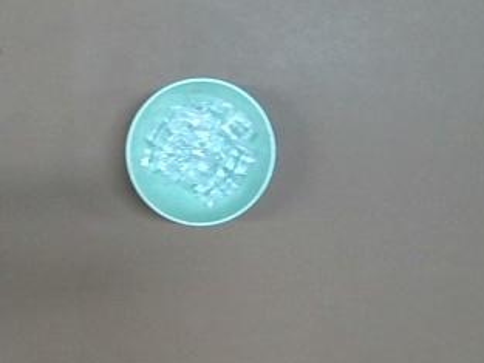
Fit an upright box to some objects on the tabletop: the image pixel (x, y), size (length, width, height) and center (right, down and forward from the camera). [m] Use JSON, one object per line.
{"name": "light green bowl", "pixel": [175, 203], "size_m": [0.136, 0.134, 0.043], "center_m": [-0.040, -0.027, 0.574]}

